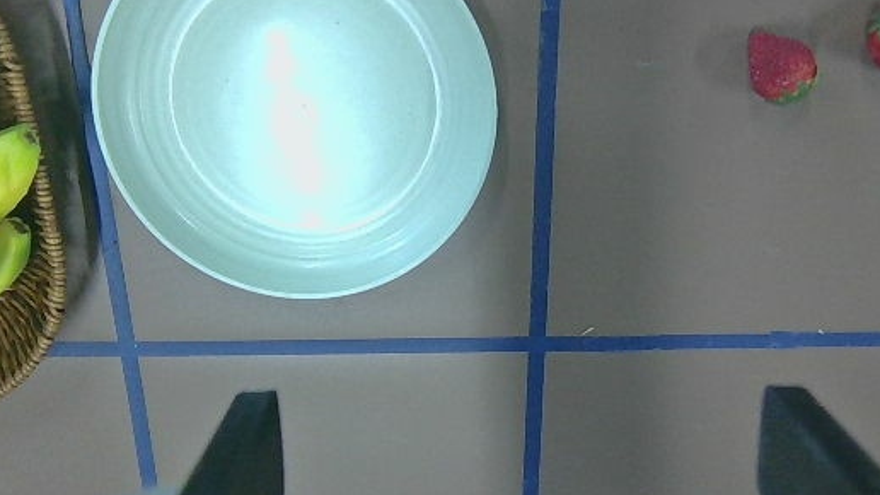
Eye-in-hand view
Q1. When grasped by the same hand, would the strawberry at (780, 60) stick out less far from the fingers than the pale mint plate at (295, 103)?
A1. yes

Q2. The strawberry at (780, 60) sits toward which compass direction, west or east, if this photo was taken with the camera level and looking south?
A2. west

